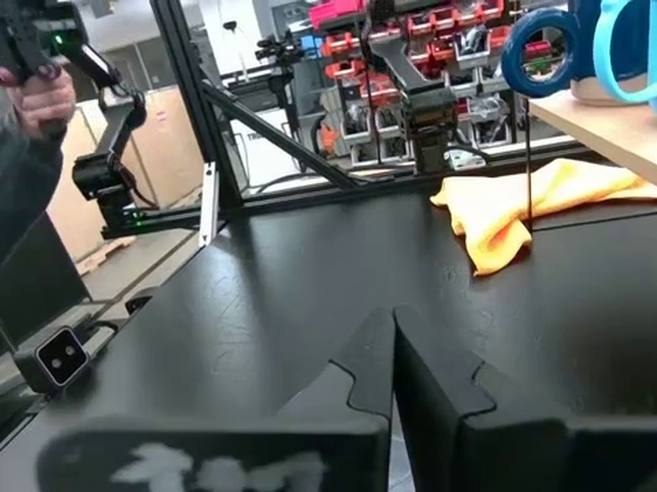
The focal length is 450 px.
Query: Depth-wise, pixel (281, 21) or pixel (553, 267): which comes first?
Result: Closer: pixel (553, 267)
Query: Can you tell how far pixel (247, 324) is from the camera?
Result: 46 centimeters.
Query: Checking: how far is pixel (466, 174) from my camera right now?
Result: 71 centimeters from the camera.
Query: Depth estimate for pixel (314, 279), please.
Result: Its depth is about 52 centimeters.
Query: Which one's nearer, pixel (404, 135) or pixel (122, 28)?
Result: Going with pixel (404, 135).
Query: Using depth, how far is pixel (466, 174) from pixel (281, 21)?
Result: Roughly 305 centimeters.
